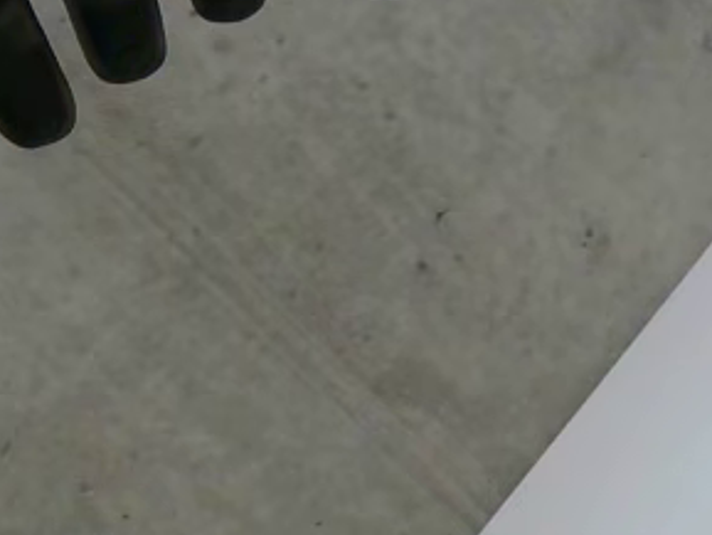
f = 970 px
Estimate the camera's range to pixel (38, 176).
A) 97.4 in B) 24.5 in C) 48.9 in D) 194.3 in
B

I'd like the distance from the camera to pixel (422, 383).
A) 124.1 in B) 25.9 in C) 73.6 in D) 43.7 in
B

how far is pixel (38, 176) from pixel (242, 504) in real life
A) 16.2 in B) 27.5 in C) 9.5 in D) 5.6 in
C

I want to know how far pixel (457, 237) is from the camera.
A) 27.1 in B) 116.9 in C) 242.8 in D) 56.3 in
A

